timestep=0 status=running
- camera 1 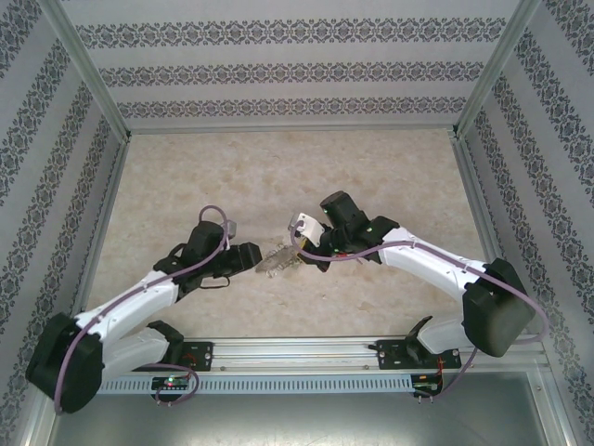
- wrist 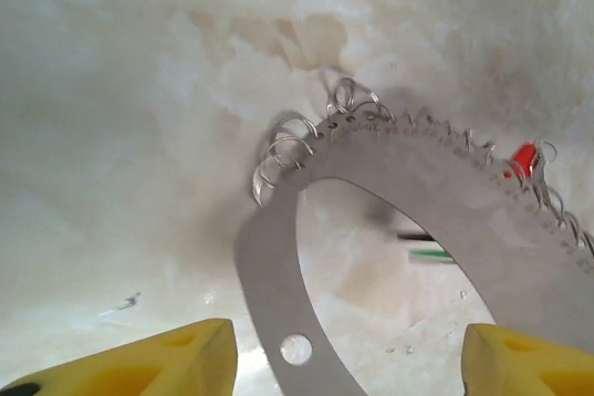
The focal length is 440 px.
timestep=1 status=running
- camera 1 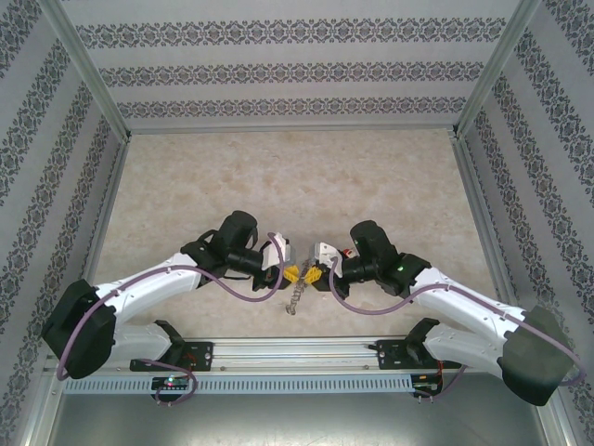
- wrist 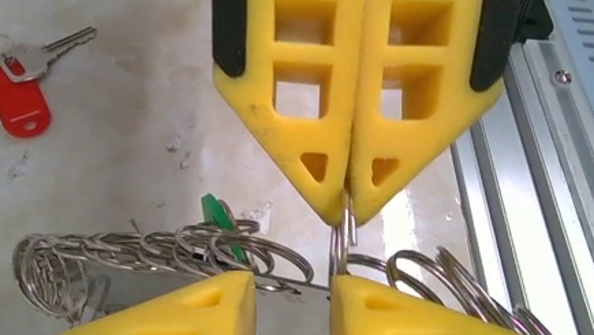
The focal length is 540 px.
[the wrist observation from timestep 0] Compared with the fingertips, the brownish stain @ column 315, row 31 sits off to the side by 0.6 inches to the left.
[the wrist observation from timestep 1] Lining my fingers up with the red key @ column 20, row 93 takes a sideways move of 5.4 inches to the left.
